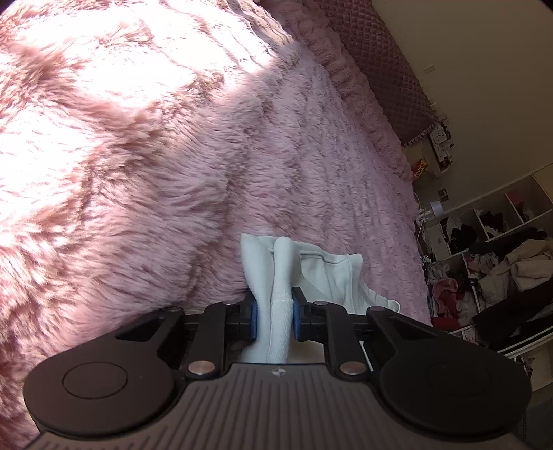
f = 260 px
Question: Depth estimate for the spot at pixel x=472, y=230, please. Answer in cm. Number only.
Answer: 227.9

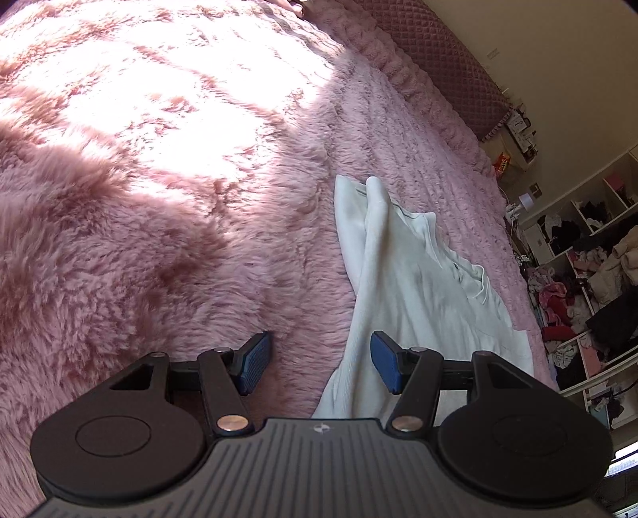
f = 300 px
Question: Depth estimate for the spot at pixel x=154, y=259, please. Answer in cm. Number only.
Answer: 13.3

